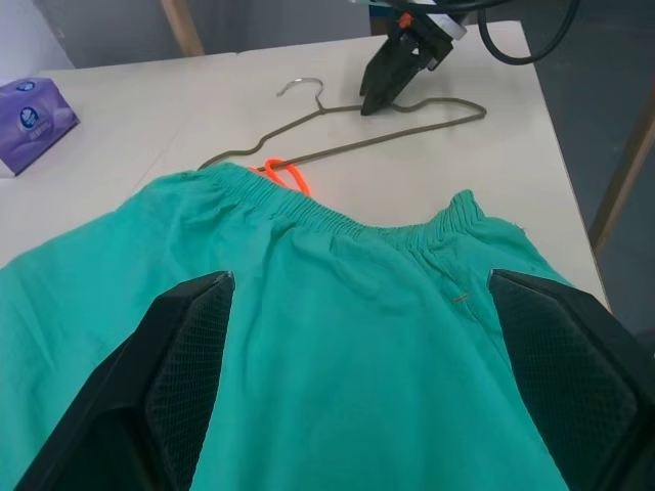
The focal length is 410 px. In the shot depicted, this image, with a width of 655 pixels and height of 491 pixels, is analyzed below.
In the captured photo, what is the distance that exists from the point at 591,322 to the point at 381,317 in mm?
162

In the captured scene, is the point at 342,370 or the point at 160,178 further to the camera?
the point at 160,178

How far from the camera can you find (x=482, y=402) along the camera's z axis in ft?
0.602

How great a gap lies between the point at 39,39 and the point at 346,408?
84.9 cm

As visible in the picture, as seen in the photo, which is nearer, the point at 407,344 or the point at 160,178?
the point at 407,344

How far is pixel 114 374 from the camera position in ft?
0.206

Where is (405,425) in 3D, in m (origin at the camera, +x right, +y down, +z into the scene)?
(0.037, 0.083, 0.187)

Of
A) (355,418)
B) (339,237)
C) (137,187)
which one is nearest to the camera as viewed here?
(355,418)

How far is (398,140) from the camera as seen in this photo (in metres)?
0.355

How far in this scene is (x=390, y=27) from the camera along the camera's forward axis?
0.357m

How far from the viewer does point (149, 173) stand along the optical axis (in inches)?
15.79

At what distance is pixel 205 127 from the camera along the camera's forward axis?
448mm

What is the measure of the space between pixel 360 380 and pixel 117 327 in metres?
0.158

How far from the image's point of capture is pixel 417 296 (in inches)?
9.00

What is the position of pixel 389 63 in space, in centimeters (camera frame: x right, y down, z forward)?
(5.8, -16.8, 36.8)

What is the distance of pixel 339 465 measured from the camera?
181 millimetres

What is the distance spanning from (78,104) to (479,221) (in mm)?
587

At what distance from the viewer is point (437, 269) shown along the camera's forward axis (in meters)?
0.240

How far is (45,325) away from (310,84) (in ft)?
1.179

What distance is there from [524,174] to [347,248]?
14.6 cm

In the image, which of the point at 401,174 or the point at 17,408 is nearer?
the point at 17,408

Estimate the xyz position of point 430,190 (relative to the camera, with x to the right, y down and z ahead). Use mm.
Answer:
(77, -42, 299)

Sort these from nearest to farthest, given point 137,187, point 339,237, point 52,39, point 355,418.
point 355,418 < point 339,237 < point 137,187 < point 52,39
